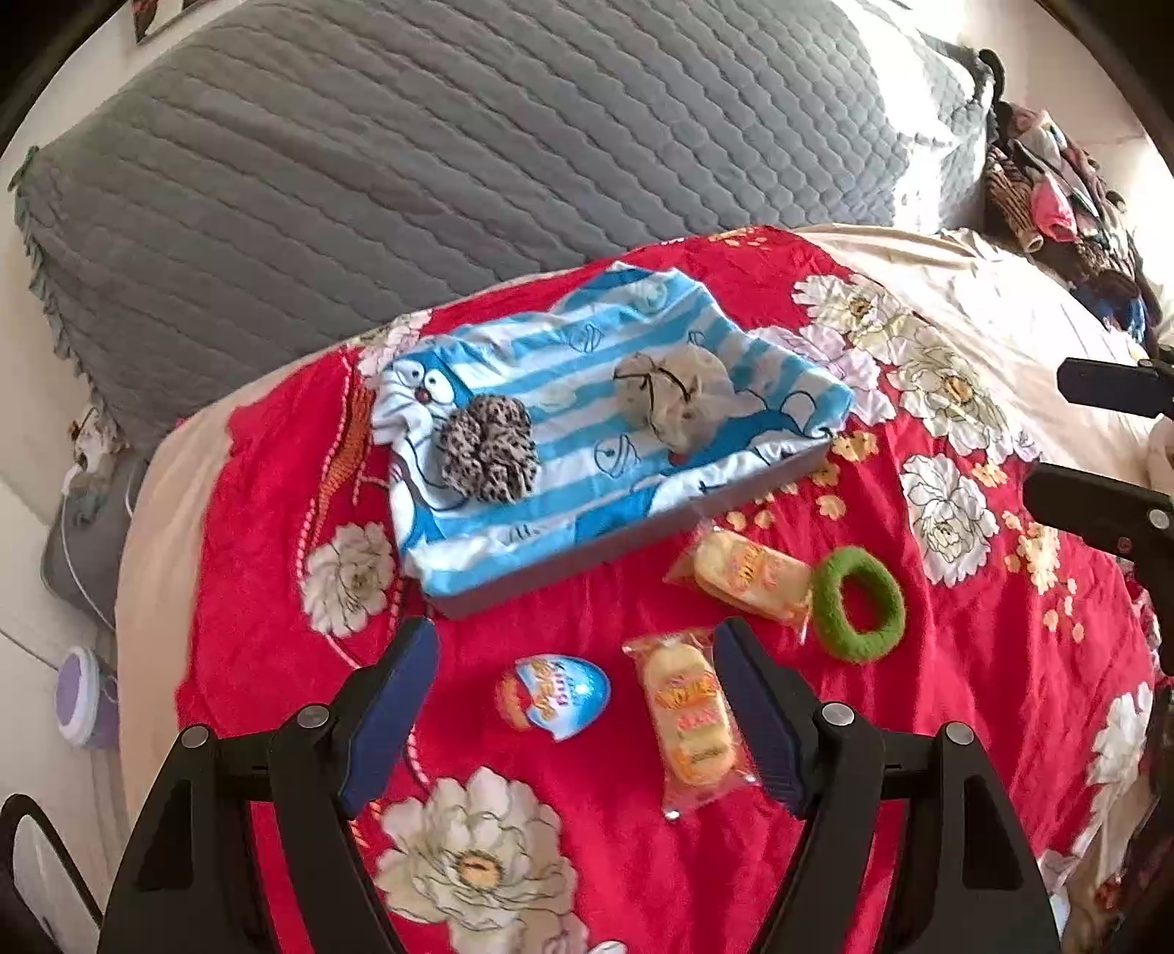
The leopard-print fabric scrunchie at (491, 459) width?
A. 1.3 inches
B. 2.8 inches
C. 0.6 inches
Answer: B
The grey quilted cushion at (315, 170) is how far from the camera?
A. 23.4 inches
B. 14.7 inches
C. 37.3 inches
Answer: B
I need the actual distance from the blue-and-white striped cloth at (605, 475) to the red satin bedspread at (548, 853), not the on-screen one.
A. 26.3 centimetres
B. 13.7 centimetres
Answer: A
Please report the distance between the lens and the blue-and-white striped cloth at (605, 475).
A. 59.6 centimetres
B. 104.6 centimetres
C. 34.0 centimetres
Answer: C
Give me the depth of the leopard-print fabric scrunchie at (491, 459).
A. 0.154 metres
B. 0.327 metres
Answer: B
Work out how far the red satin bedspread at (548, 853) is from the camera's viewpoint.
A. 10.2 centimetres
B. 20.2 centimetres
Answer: B
